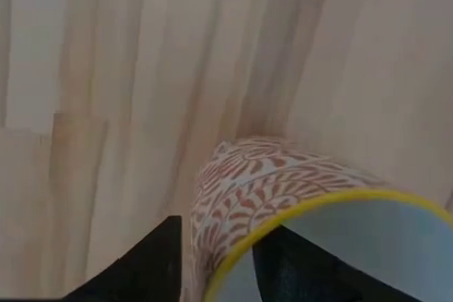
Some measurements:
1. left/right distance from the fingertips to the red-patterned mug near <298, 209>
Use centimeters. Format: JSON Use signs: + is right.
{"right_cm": 1.8}
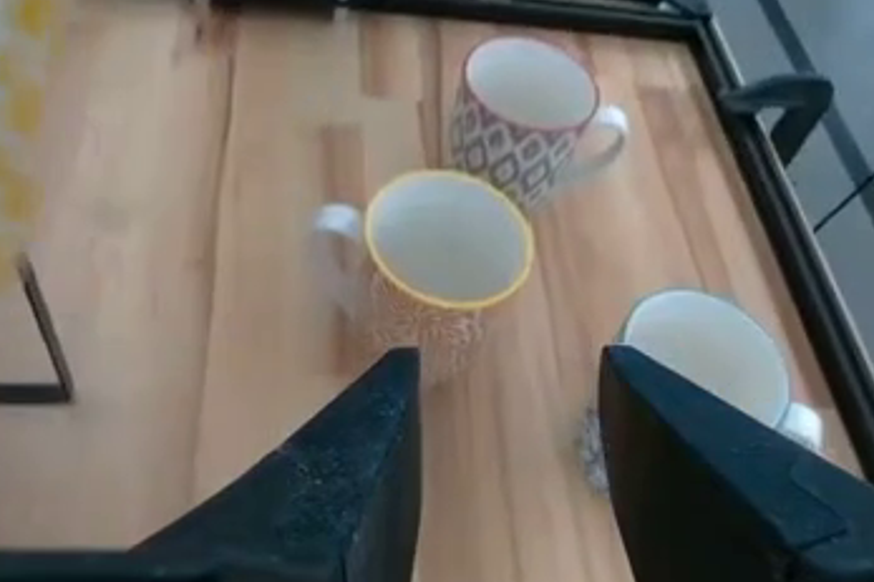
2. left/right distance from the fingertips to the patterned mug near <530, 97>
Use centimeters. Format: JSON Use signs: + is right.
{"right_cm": 4.2}
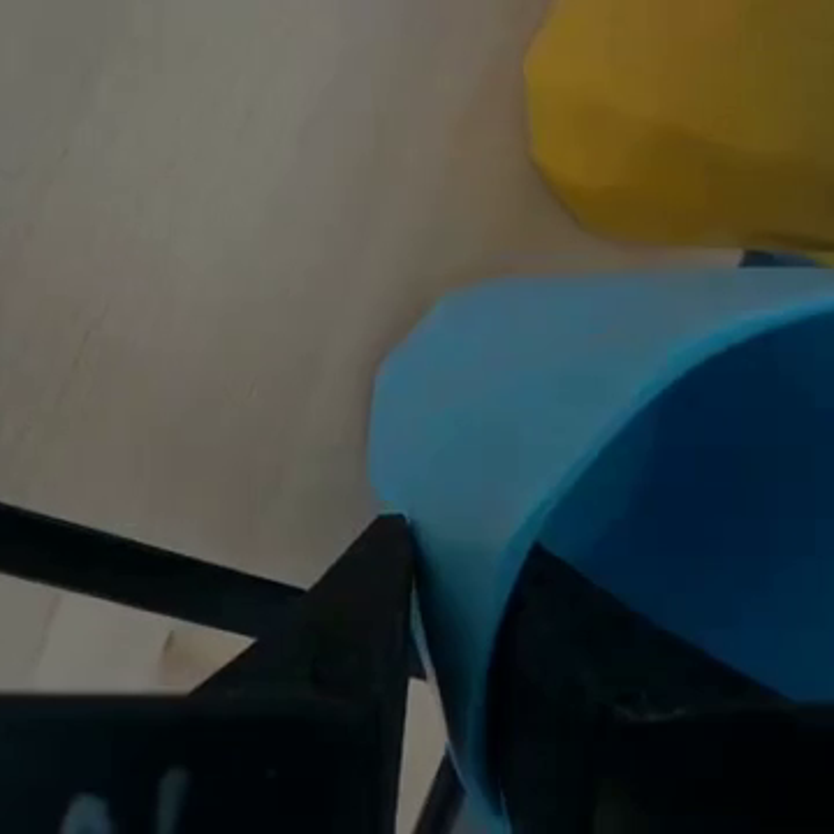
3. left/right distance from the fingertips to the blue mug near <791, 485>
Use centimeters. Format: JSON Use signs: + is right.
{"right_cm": 6.5}
